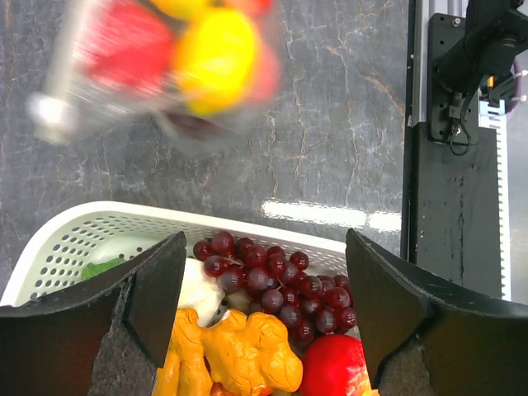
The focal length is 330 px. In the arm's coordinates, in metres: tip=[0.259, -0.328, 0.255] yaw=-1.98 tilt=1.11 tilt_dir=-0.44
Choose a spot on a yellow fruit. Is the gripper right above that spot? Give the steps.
Yellow fruit: pixel (215, 55)
Spot straight below the gripper: (257, 256)
Offset right in the picture ≈ -0.034 m
Offset up in the picture ≈ 0.140 m
Picture right, in the arm's axes = (cos(yaw), sin(yaw)) = (cos(-1.98), sin(-1.98)) = (-0.398, -0.917)
Picture up, in the arm's axes = (-sin(yaw), cos(yaw)) = (0.917, -0.398)
Move = offset right × picture right + offset up × picture up = -0.034 × (-0.398, -0.917) + 0.140 × (0.917, -0.398) = (0.142, -0.025) m
Goal = tip + move = (0.259, -0.328) + (0.142, -0.025) = (0.401, -0.353) m
Distance to move = √(0.142² + (-0.025)²) = 0.144 m
Lined up (within 0.02 m)? 0.144 ≥ 0.02, so no
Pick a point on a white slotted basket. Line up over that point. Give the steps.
White slotted basket: pixel (101, 231)
Spot straight below the gripper: (257, 256)
Offset right in the picture ≈ -0.162 m
Offset up in the picture ≈ 0.028 m
Picture right, in the arm's axes = (cos(yaw), sin(yaw)) = (cos(-1.98), sin(-1.98)) = (-0.398, -0.917)
Picture up, in the arm's axes = (-sin(yaw), cos(yaw)) = (0.917, -0.398)
Move = offset right × picture right + offset up × picture up = -0.162 × (-0.398, -0.917) + 0.028 × (0.917, -0.398) = (0.090, 0.137) m
Goal = tip + move = (0.259, -0.328) + (0.090, 0.137) = (0.349, -0.191) m
Distance to move = √(0.090² + 0.137²) = 0.164 m
Lined up before moving (within 0.02 m)? 0.164 ≥ 0.02, so no
